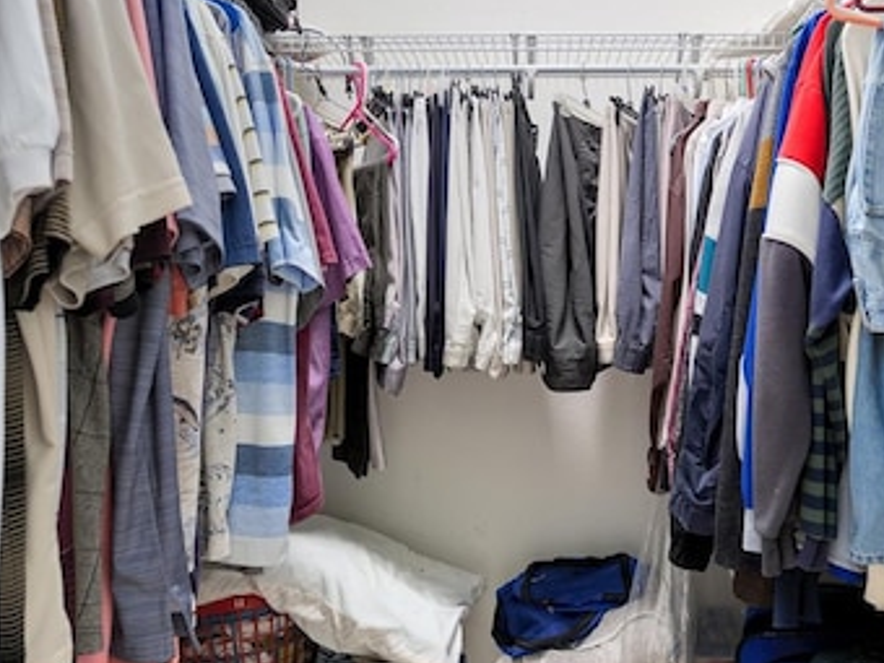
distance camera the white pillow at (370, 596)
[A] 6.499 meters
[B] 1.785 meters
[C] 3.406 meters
B
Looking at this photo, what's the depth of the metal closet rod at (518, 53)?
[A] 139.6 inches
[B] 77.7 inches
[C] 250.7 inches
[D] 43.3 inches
B
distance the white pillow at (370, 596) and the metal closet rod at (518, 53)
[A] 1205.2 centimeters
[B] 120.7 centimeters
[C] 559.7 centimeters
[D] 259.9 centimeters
B
